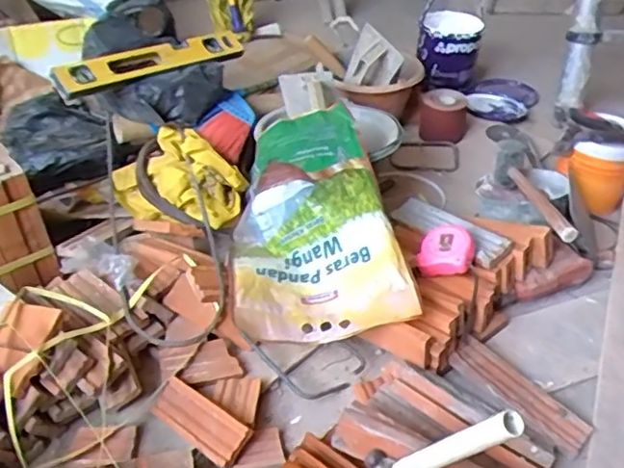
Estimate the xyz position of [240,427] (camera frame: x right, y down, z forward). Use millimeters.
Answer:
(-95, 255, 812)

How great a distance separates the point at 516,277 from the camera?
1.04m

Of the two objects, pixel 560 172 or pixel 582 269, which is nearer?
pixel 582 269

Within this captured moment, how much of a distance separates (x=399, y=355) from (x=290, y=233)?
268 millimetres

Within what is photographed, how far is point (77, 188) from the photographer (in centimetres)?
123.5

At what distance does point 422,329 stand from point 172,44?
2.525ft

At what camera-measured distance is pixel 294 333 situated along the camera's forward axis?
35.94 inches

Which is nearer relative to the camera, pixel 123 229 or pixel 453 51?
pixel 123 229

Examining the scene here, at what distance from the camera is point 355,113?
1.21 meters

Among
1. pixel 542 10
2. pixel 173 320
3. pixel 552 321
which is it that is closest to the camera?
pixel 173 320

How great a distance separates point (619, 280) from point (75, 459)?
0.95 meters

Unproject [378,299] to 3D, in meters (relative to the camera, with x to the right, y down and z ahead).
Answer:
(0.100, 0.099, 0.921)

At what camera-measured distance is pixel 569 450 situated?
0.85 meters

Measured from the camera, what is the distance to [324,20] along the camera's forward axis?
6.945 feet

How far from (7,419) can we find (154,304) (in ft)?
0.83

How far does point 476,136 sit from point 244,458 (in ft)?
3.30

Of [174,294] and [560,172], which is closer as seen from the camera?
[174,294]

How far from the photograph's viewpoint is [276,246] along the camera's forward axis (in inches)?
41.01

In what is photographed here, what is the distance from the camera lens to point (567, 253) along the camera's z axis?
1086mm

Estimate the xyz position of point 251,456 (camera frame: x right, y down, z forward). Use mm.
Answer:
(-80, 298, 821)

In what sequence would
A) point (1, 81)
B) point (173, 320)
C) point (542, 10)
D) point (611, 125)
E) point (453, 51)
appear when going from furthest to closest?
point (542, 10) > point (453, 51) > point (1, 81) > point (611, 125) > point (173, 320)

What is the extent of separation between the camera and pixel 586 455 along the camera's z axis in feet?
2.79

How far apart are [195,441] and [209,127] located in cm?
60.0
